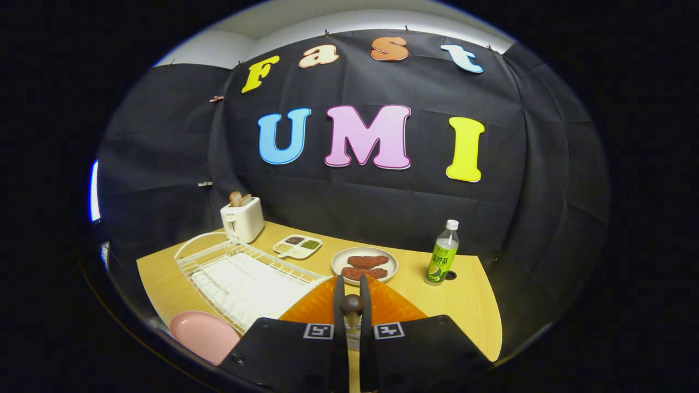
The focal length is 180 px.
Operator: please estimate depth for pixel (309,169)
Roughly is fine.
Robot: 756 mm
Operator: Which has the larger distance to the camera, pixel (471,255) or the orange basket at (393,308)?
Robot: pixel (471,255)
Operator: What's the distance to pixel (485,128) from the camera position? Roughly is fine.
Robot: 532 mm
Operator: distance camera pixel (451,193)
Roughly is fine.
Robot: 639 mm
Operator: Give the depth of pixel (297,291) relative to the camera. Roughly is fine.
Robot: 385 mm
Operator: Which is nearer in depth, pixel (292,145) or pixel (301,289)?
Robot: pixel (301,289)
